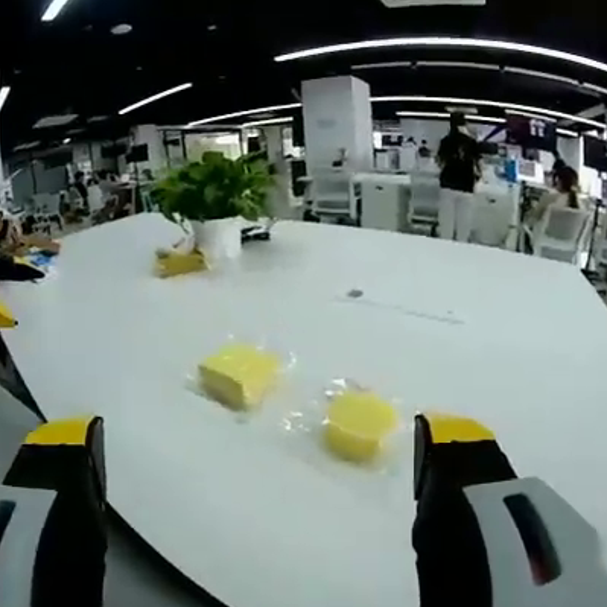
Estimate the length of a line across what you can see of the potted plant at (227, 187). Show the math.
Actual size ≈ 30.3 cm
Endpoints: (190, 225), (262, 153)
Apparent size = √((262 - 190)² + (225 - 153)²) = 102 px
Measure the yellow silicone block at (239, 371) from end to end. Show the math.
Actual size ≈ 9.0 cm
Endpoints: (217, 399), (257, 349)
Apparent size = √((257 - 217)² + (399 - 349)²) = 64 px
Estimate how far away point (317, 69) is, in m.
4.765
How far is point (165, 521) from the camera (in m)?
0.240
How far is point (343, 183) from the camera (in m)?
3.387
